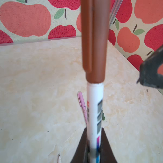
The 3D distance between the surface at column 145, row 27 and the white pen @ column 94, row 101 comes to sixty-eight centimetres.
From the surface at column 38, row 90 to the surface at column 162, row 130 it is fifty-three centimetres.
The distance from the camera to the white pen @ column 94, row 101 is five centimetres.
